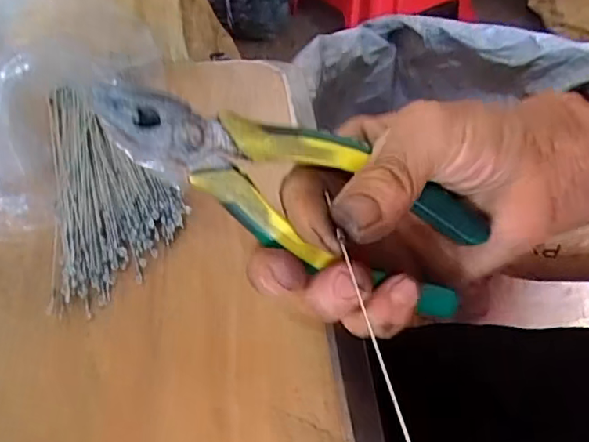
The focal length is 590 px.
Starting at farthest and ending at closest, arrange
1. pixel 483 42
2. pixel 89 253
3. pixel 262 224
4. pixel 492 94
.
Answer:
pixel 492 94 → pixel 483 42 → pixel 89 253 → pixel 262 224

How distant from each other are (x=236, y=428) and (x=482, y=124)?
0.15 m

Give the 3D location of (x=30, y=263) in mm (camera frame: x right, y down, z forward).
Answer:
(-134, 22, 292)

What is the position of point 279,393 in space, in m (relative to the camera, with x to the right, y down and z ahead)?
(-0.007, 0.074, 0.251)

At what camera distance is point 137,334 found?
268 mm

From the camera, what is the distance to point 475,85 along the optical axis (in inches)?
27.64

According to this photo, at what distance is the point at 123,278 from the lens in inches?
11.30

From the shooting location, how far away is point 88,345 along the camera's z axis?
26.3cm

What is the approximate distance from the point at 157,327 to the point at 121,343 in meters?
0.02

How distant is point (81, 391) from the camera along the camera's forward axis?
0.818 ft

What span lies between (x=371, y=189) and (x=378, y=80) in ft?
1.77

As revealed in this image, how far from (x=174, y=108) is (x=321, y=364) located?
0.13m

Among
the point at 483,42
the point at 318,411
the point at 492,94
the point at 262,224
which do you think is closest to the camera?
the point at 262,224

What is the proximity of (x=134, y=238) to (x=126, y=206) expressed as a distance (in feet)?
0.07

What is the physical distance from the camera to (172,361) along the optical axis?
0.854 ft

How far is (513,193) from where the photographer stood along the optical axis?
0.769 feet

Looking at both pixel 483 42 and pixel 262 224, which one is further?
pixel 483 42

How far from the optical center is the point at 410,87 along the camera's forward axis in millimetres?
713

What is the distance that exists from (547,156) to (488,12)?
1758 millimetres

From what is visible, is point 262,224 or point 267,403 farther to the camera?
point 267,403

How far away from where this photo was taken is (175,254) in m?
0.30

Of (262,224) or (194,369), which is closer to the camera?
(262,224)

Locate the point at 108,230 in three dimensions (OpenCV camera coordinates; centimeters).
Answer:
(-9.7, 0.5, 30.0)
